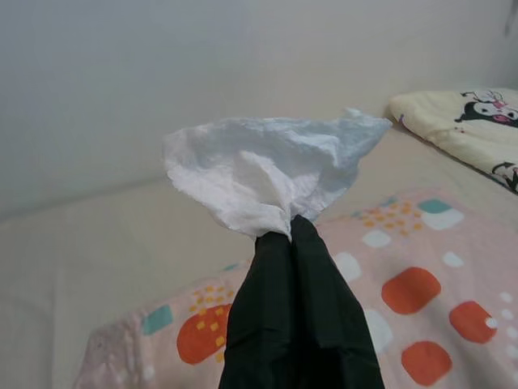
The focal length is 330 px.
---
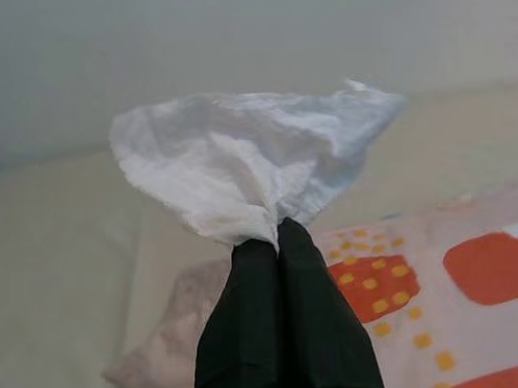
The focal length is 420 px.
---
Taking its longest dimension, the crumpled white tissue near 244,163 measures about 6.7 centimetres.
